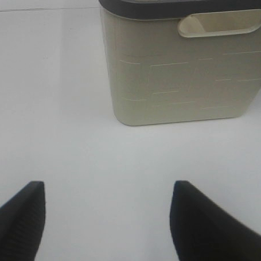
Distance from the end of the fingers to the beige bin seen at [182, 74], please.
28.9 centimeters

